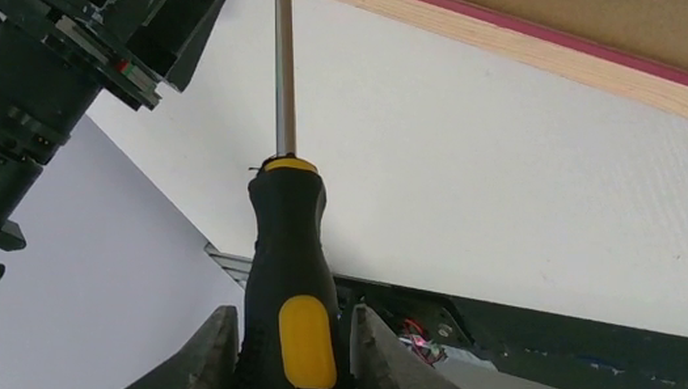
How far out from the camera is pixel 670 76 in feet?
0.719

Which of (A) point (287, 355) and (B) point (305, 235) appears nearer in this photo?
(A) point (287, 355)

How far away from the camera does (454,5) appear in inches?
9.75

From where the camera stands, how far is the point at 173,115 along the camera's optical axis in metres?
0.502

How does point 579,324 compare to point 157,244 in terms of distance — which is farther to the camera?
point 157,244

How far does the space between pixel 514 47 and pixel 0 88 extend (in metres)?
0.228

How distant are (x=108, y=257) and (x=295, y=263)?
2.086 ft

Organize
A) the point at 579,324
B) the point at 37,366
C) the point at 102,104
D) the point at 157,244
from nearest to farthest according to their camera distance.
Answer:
the point at 579,324 < the point at 102,104 < the point at 37,366 < the point at 157,244

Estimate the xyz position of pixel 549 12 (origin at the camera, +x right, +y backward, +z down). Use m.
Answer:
(0.079, -0.229, -0.071)

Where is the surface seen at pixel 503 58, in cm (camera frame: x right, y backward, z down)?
(7.1, -26.4, -6.1)

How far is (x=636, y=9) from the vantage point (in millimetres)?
210

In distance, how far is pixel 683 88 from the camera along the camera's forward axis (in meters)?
0.218

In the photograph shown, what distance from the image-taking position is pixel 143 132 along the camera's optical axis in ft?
1.873

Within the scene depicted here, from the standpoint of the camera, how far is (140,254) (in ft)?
2.361

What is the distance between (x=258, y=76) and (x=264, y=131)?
6.4cm

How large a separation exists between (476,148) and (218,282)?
22.36 inches

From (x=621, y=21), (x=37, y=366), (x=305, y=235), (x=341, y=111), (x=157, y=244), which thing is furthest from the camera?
(x=157, y=244)

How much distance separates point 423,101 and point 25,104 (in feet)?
0.661

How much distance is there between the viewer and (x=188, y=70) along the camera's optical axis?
12.34 inches

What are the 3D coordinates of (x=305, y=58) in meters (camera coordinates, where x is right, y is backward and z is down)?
(-0.024, -0.337, -0.081)

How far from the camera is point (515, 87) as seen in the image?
0.904 feet

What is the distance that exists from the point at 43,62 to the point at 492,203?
26.2 centimetres

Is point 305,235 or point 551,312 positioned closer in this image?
point 305,235
